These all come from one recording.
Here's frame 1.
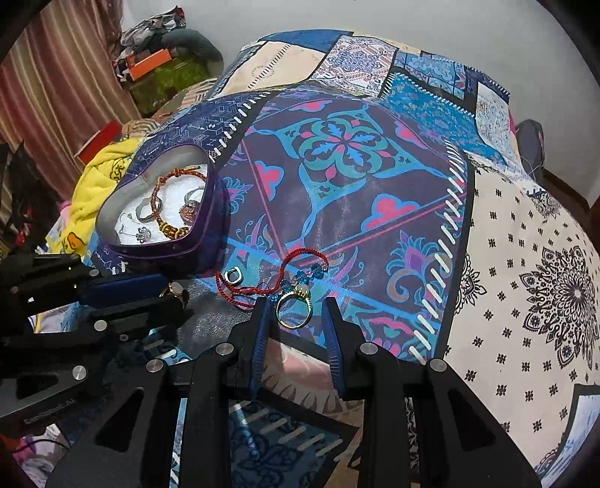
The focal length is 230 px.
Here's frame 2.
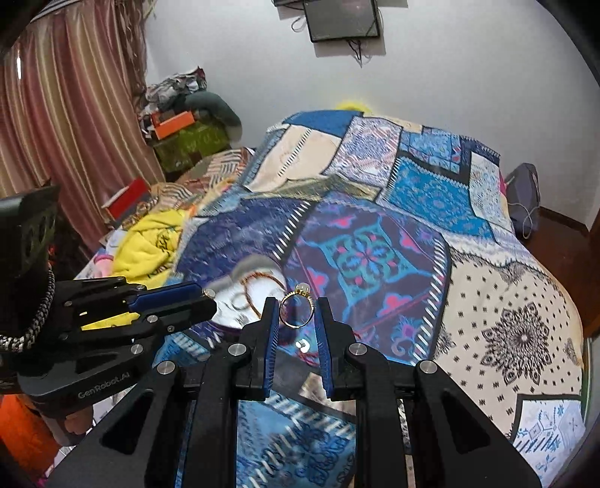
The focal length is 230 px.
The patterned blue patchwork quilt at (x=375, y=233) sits 0.283 m from the camera.
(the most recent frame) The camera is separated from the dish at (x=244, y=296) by 0.238 m.
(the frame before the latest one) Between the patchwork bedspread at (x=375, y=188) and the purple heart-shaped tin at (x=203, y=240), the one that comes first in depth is the purple heart-shaped tin.
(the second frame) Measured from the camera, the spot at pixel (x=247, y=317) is 0.220 m away.
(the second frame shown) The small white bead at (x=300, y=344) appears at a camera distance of 0.220 m.
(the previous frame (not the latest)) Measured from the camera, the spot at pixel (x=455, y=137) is 0.293 m away.
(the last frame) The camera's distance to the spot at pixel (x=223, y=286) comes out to 0.250 m.
